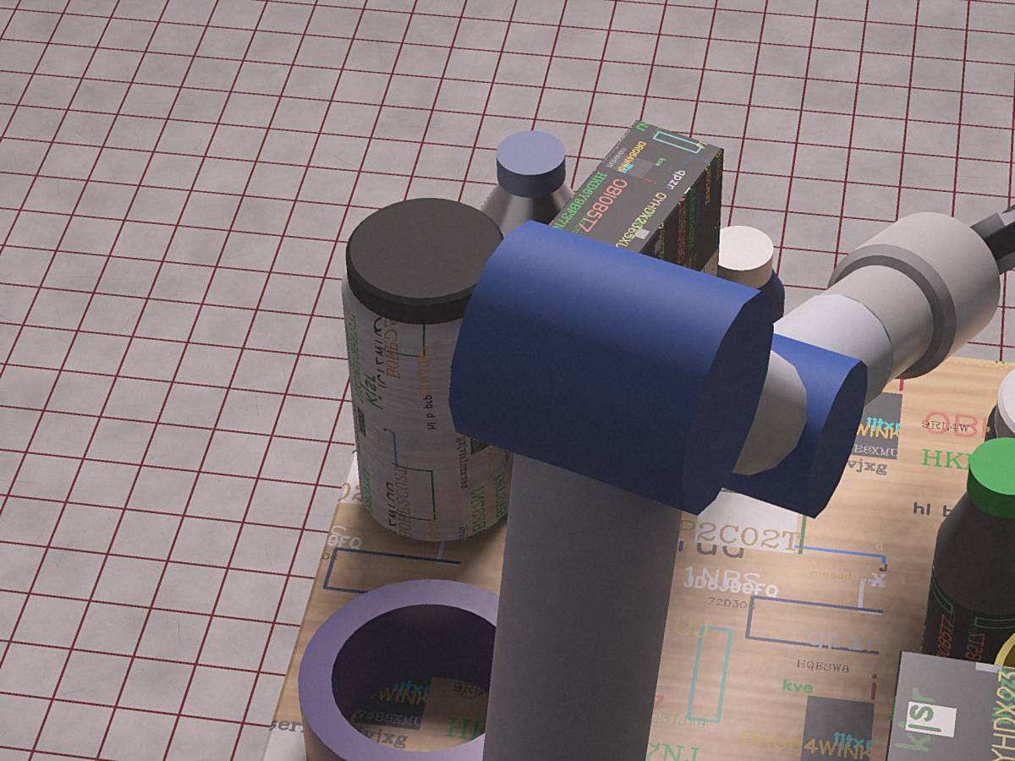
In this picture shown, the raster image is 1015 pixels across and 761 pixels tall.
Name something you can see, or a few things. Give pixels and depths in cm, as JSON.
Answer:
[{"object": "jar", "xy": [409, 366], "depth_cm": 106.6}]

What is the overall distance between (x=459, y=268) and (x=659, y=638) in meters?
0.36

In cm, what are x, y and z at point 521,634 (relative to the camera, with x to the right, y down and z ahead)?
(0.4, 7.1, 71.4)

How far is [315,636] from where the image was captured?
3.442ft

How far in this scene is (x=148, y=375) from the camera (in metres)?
2.11

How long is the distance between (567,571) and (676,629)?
423 mm

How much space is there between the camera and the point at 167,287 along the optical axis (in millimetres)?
2183

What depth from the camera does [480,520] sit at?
1139 mm

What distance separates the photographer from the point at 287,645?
189.8 centimetres

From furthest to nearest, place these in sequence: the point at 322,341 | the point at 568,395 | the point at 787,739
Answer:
the point at 322,341, the point at 787,739, the point at 568,395

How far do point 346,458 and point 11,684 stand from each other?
1.065 feet

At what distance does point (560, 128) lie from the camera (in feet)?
7.63

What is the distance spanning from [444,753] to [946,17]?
157.0 centimetres

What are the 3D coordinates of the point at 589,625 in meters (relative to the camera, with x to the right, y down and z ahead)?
(0.022, 0.067, 0.703)

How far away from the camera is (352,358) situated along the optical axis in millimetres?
1091

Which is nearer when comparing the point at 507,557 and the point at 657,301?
the point at 657,301

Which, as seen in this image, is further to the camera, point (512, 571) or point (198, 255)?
point (198, 255)

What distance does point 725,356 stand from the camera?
657 mm
